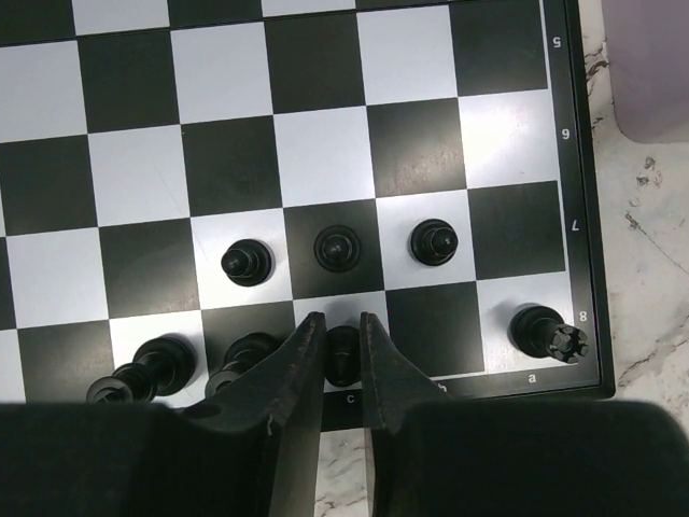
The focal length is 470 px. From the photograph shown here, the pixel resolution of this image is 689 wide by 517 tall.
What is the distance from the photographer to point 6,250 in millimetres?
162

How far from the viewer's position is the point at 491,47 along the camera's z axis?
0.157 meters

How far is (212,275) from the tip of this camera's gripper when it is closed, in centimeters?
4.8

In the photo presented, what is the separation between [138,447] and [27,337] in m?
0.160

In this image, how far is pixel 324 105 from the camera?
15.9cm

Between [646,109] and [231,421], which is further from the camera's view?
[646,109]

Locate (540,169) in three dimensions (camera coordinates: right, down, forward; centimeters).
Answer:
(6.8, -3.1, 15.7)

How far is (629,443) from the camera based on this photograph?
1.24 inches

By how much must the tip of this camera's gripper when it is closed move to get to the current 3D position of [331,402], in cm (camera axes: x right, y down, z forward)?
(-0.4, 2.9, 1.1)

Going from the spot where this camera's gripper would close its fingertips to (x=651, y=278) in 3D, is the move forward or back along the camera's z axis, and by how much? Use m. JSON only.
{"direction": "forward", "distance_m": 0.024}

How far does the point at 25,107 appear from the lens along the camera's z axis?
0.529 ft

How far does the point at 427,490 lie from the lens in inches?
1.23

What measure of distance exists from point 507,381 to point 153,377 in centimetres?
11.5

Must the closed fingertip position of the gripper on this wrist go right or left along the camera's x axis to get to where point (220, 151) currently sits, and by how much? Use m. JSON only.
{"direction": "left", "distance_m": 0.041}

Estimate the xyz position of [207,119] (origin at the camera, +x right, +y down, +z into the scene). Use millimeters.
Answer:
(-46, -47, 160)

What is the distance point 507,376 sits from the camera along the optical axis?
158 mm

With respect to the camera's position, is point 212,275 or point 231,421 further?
point 212,275

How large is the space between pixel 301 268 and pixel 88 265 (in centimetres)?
7.2

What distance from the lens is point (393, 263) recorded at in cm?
15.9

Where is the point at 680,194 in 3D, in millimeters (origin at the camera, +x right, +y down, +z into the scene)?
(129, -25, 172)

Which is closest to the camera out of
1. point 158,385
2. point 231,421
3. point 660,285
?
point 231,421

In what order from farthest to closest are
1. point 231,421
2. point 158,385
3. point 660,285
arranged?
point 660,285
point 158,385
point 231,421

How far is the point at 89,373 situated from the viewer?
0.162 m

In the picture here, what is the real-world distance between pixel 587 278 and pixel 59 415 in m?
0.162

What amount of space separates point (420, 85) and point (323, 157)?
41 millimetres

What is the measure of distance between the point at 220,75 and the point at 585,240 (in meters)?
0.137
